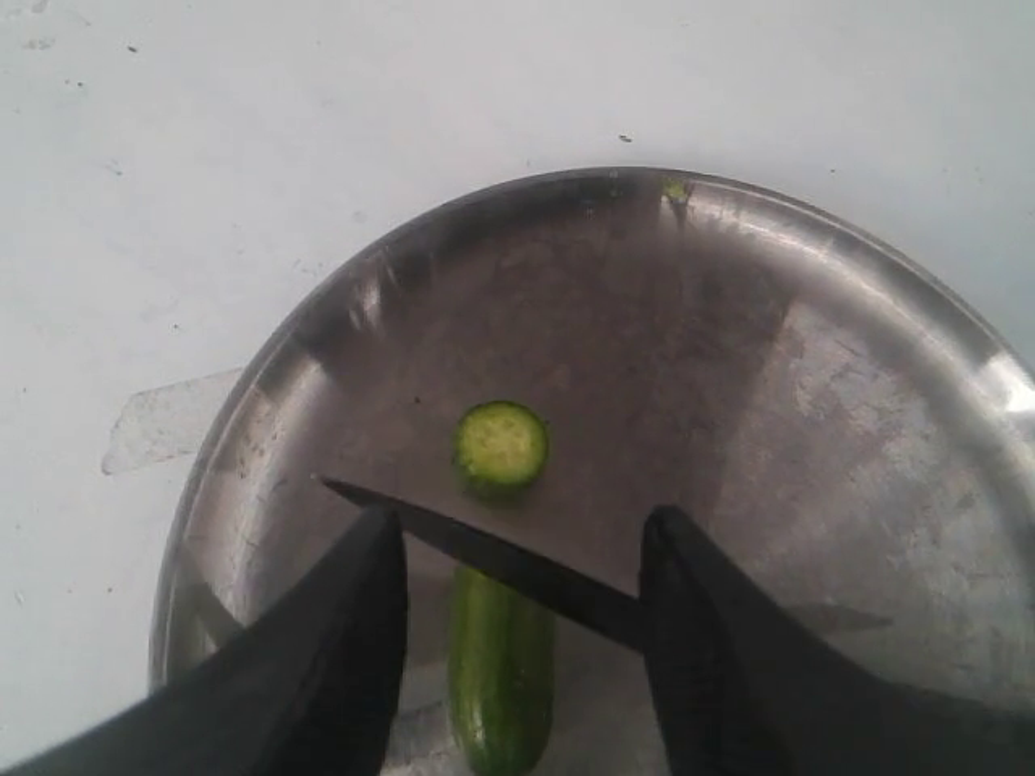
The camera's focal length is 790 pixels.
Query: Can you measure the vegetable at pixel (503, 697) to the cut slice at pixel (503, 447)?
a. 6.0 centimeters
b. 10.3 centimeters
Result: a.
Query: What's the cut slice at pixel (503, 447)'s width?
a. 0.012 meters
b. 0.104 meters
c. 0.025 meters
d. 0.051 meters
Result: c.
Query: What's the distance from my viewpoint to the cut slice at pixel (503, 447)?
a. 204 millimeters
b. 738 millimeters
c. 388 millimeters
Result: a.
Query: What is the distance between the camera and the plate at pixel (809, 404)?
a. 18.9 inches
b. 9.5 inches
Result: b.
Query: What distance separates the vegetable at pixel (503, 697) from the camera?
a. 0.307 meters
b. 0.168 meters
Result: b.
